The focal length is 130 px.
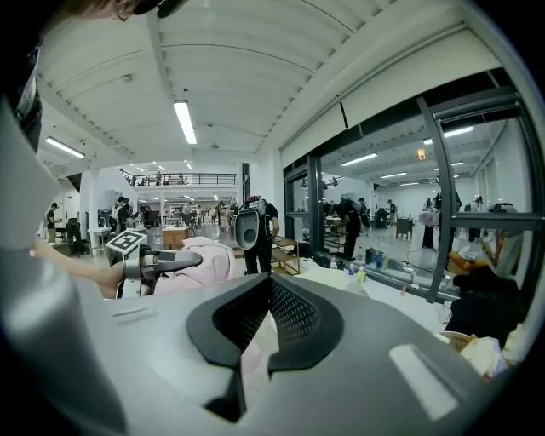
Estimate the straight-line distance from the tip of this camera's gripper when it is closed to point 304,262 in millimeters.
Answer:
1907

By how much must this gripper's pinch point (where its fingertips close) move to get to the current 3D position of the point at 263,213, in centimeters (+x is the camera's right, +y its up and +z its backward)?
(-10.3, 8.4, -152.4)

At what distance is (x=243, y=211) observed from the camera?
5.276 feet

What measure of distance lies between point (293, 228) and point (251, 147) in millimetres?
2441

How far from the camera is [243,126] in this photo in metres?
2.316

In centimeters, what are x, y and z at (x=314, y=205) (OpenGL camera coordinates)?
(69.1, 16.5, -203.5)

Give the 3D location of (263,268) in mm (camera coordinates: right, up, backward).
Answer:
(-122, -750, -1744)

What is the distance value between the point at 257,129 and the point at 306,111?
1.287m

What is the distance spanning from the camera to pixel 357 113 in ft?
3.435

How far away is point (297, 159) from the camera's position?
228.3 cm

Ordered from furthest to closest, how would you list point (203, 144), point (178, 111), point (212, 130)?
point (203, 144), point (212, 130), point (178, 111)

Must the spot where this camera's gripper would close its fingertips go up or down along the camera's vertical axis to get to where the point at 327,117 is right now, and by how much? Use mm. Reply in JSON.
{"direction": "up", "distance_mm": 1417}

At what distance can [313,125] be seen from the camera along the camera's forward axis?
5.676ft

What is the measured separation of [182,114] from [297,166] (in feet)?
7.186

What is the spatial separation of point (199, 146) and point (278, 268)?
3.563 m

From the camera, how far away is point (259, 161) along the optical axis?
11.809 feet

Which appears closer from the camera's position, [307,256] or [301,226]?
[307,256]

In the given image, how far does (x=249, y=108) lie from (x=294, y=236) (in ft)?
8.953

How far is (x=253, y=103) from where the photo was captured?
170.1 centimetres

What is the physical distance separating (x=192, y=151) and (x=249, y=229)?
3.126m

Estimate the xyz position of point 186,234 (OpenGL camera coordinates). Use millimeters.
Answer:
(-2237, -495, -3007)

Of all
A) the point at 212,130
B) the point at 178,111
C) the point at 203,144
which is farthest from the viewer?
the point at 203,144

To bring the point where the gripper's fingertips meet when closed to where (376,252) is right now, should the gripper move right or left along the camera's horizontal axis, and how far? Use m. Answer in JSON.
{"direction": "right", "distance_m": 1.391}

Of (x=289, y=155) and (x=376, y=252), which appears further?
(x=289, y=155)

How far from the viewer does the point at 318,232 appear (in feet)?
6.752

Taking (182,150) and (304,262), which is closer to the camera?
(304,262)

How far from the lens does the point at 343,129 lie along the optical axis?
125.3 centimetres
